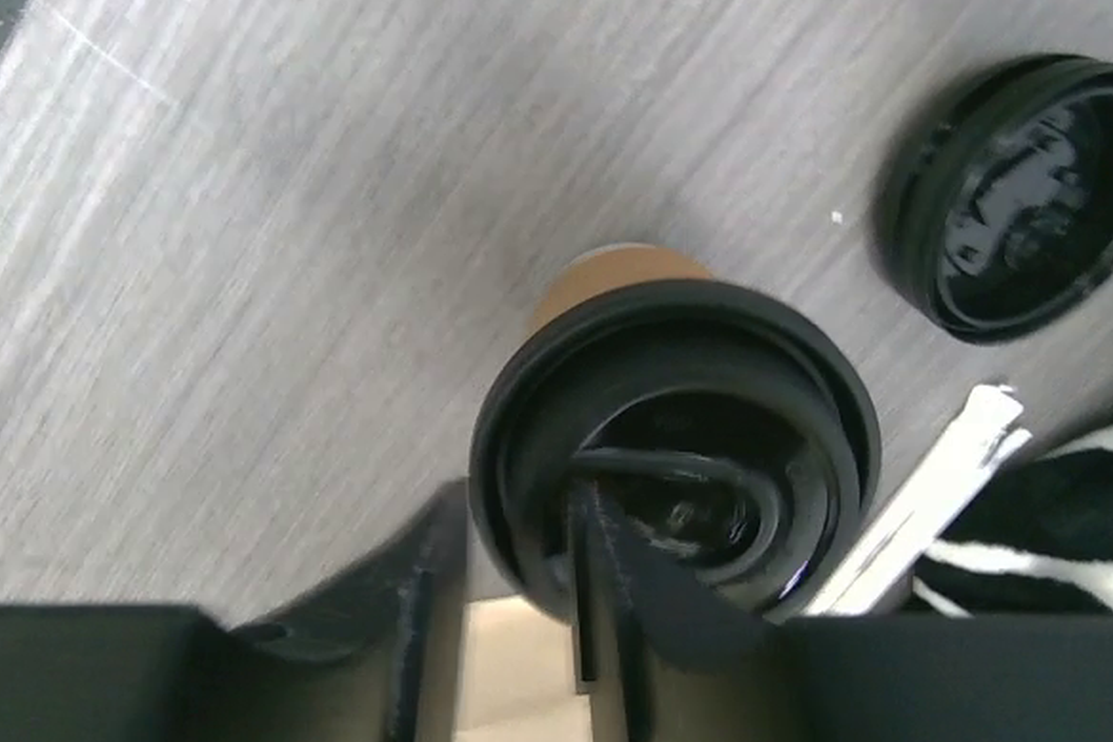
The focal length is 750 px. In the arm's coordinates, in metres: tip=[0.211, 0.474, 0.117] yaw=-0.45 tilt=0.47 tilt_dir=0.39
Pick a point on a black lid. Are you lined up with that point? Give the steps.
Black lid: pixel (1014, 197)
Where the gripper would land: (522, 497)
Gap right in the picture ≈ 0.189 m
Gap up in the picture ≈ 0.030 m
Picture right, in the arm's axes = (cos(yaw), sin(yaw)) = (cos(-0.45), sin(-0.45)) = (0.900, -0.435)
Picture up, in the arm's axes = (-sin(yaw), cos(yaw)) = (0.435, 0.900)
Move = gap right · picture right + gap up · picture up = 0.189 · (0.900, -0.435) + 0.030 · (0.435, 0.900) = (0.183, -0.055) m
Target = tip + move = (0.211, 0.474) + (0.183, -0.055) = (0.394, 0.419) m
Distance to move = √(0.183² + (-0.055)²) = 0.191 m
Lined up (within 0.02 m)? 0.191 ≥ 0.02, so no
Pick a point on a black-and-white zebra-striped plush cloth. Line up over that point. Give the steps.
Black-and-white zebra-striped plush cloth: pixel (1049, 540)
Where the gripper would land: (522, 497)
Gap right in the picture ≈ 0.261 m
Gap up in the picture ≈ -0.123 m
Picture right, in the arm's axes = (cos(yaw), sin(yaw)) = (cos(-0.45), sin(-0.45)) = (0.900, -0.435)
Picture up, in the arm's axes = (-sin(yaw), cos(yaw)) = (0.435, 0.900)
Move = gap right · picture right + gap up · picture up = 0.261 · (0.900, -0.435) + (-0.123) · (0.435, 0.900) = (0.181, -0.224) m
Target = tip + move = (0.211, 0.474) + (0.181, -0.224) = (0.392, 0.250) m
Distance to move = √(0.181² + (-0.224)²) = 0.288 m
Lined up to begin with (within 0.02 m)? 0.288 ≥ 0.02, so no
